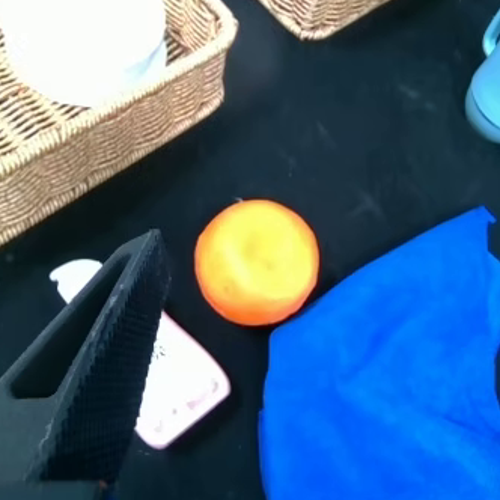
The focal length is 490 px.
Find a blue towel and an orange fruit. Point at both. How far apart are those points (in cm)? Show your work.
Blue towel: at (387, 428), depth ≈ 27.2 cm
Orange fruit: at (258, 250), depth ≈ 27.2 cm
Difference across the image ≈ 12.3 cm
Depth difference = 27.2 − 27.2 = 0.0 cm
Distance = √(difference across the image² + depth difference²) = √(12.3² + 0.0²) = 12.3 cm
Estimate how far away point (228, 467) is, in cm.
27.2
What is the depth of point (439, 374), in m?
0.286
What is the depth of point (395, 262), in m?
0.325
